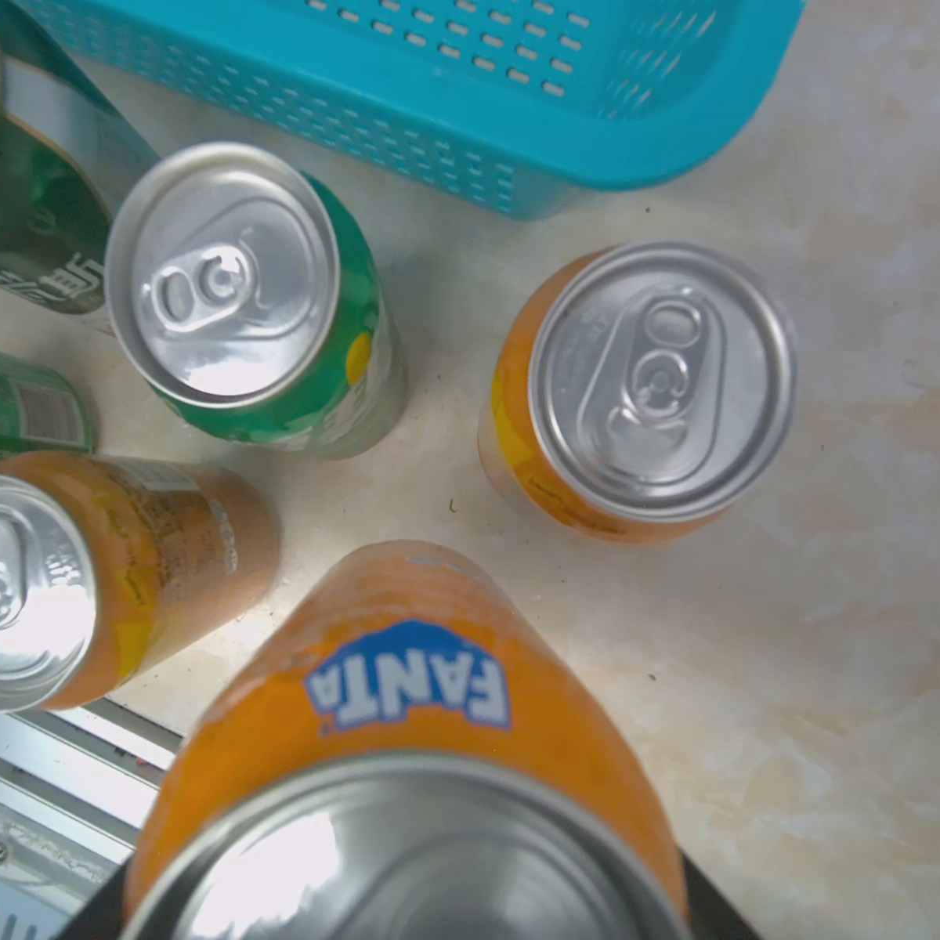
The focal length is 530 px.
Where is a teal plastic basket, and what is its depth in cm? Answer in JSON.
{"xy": [518, 103], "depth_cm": 11.9}
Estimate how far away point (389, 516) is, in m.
0.230
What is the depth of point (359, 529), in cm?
23.2
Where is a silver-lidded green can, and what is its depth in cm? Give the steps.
Pixel: (241, 285)
Opposite edges: (124, 348), (375, 269)
Span in the image = sqrt((375 - 124)^2 + (348 - 269)^2) = 263 px
Real span ≈ 6.1 cm
Depth = focal length * real span / span in the image = 530 * 6.1 / 263 = 12.3 cm
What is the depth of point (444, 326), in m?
0.223
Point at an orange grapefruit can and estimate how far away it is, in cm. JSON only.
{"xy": [64, 562], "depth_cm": 12.6}
